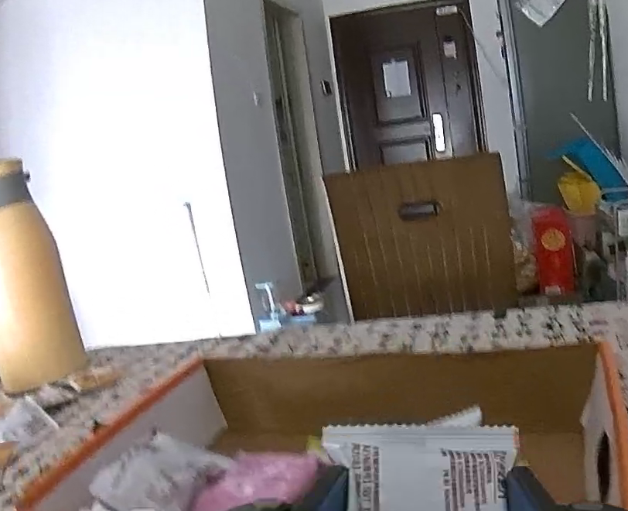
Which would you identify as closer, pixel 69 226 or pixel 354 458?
pixel 354 458

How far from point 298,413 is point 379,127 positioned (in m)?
4.553

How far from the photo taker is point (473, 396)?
0.394 meters

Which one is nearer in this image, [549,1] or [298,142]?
[549,1]

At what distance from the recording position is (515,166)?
3908mm

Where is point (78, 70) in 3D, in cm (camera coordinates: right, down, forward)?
(-138.1, -108.1, 301.1)

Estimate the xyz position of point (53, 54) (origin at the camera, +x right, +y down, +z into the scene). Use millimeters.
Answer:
(-1580, -1219, 3040)

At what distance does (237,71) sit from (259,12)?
2.116 feet

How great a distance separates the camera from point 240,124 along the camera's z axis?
3144mm

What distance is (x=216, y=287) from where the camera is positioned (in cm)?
304.8

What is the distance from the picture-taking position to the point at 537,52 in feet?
9.006

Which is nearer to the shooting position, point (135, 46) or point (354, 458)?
point (354, 458)

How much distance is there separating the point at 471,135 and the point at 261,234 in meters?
2.227

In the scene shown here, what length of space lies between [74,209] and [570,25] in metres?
2.902

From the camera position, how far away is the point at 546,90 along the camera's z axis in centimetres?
277.8

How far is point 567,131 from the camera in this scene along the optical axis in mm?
2784

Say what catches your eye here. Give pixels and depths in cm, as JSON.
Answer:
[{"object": "orange-edged brown cardboard box", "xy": [394, 380], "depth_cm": 41.6}]

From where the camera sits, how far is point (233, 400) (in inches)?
18.84
